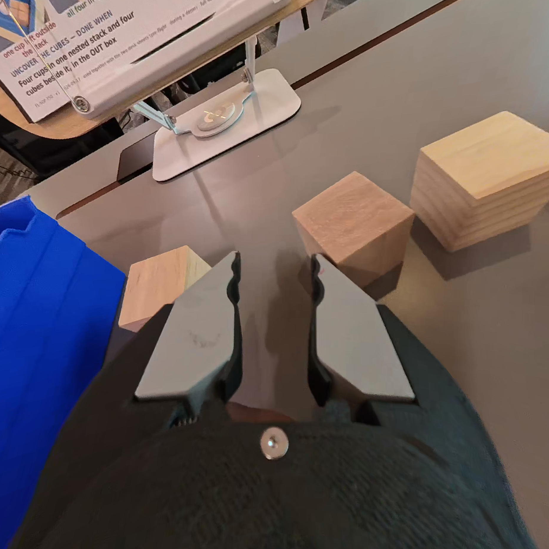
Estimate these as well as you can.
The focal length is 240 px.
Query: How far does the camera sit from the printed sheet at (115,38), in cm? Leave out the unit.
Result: 20.2
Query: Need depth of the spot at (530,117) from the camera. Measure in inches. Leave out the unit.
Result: 7.5
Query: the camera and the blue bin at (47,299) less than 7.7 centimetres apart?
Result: No.
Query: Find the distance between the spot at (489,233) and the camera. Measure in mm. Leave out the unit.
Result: 151
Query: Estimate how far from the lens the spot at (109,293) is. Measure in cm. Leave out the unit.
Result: 23.4
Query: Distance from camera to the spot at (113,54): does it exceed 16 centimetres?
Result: Yes.
